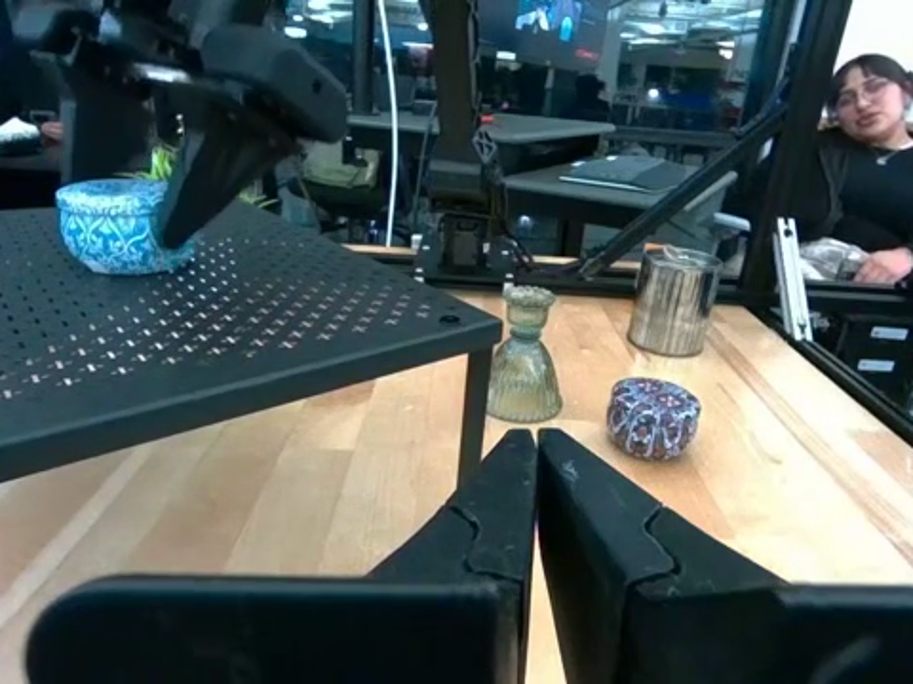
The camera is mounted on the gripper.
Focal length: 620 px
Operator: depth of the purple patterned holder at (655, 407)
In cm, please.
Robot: Roughly 41.6 centimeters.
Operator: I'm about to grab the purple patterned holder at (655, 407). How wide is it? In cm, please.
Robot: About 5.8 centimeters across.
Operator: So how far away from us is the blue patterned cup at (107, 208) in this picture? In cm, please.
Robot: It's about 28.1 centimeters away.
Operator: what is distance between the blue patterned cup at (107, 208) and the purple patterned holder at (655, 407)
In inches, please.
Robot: About 13.3 inches.
